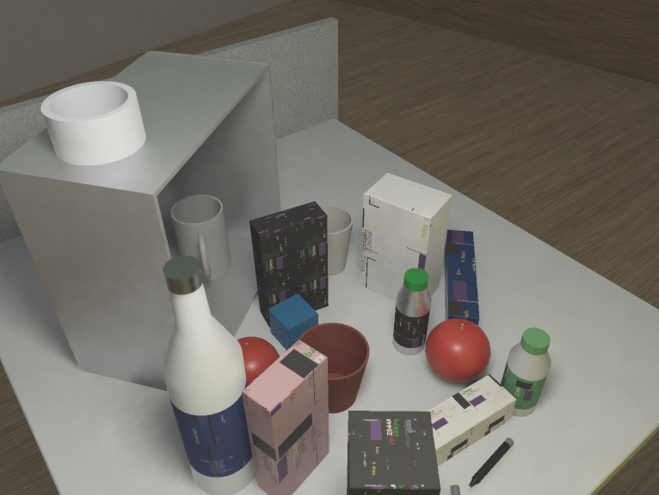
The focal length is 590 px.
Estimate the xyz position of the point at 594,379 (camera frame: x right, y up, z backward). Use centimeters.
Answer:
(34.2, -17.0, -76.5)

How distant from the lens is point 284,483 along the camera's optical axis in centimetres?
61.7

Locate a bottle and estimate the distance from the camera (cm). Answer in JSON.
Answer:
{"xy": [412, 313], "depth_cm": 74.7}

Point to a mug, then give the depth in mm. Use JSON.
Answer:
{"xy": [202, 233], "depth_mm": 849}

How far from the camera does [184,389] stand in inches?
20.83

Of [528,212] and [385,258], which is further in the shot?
[528,212]

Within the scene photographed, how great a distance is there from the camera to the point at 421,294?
737mm

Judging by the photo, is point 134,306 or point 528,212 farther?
point 528,212

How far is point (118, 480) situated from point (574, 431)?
532 millimetres

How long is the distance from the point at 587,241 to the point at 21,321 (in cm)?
202.7

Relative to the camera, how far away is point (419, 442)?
19.47 inches

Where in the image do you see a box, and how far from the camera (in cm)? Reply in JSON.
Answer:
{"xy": [460, 277], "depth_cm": 86.1}

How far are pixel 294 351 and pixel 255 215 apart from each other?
16.13 inches

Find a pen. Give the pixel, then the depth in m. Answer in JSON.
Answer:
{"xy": [491, 462], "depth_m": 0.665}

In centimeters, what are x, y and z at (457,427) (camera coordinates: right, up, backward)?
(14.3, -20.1, -66.2)

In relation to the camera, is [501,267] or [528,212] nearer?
[501,267]

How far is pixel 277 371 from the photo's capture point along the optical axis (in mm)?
564

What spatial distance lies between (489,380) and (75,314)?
50.3cm

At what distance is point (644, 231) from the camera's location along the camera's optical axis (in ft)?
7.630

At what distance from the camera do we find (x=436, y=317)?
0.852m

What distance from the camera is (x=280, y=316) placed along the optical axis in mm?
789
